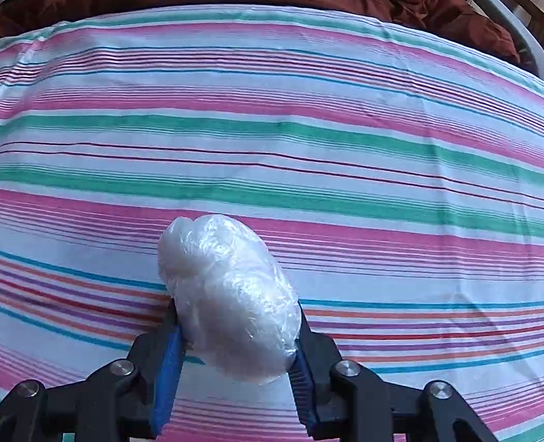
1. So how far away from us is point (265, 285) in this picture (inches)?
4.0 inches
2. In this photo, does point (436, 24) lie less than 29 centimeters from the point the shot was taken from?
no
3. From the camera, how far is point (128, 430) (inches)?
2.4 inches
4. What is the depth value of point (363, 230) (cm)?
16.5 centimeters
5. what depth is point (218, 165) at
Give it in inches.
7.0 inches
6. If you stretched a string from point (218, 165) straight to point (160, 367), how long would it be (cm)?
12.3 centimeters
